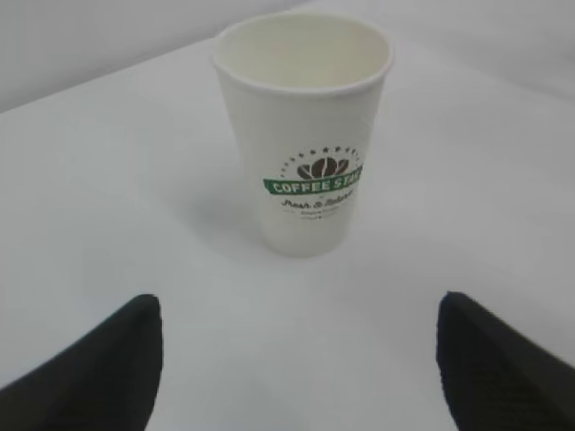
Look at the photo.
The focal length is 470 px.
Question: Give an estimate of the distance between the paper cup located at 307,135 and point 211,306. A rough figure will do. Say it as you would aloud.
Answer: Eleven centimetres

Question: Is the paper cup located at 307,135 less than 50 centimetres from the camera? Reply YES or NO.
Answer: YES

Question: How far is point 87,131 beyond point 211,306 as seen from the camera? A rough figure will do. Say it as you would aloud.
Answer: Thirteen centimetres

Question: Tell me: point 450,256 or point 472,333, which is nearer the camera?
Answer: Point 472,333

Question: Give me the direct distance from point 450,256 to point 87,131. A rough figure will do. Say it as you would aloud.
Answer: Twenty-nine centimetres

